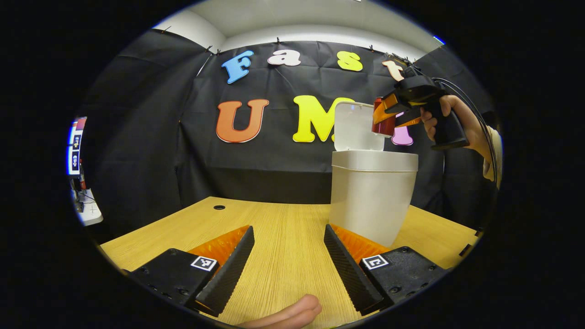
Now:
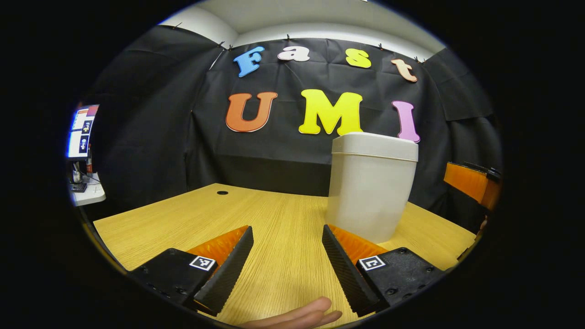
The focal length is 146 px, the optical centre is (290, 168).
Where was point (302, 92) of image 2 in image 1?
[295, 99]
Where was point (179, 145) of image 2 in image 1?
[170, 158]
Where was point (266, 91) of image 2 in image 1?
[257, 98]
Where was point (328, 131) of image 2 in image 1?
[322, 139]
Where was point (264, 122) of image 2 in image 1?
[256, 132]
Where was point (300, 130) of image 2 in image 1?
[294, 138]
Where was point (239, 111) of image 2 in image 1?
[230, 120]
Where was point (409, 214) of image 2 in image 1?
[409, 218]
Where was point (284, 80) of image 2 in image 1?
[275, 86]
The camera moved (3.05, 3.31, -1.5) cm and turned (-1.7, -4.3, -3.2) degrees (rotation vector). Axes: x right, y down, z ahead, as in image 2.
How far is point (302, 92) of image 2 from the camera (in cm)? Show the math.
Same point in image 1: (295, 99)
Lens distortion: too large to triangulate
Depth by eye ≈ 67.4 cm
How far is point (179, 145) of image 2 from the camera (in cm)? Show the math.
Same point in image 1: (170, 158)
Lens distortion: too large to triangulate
Depth by eye ≈ 65.8 cm
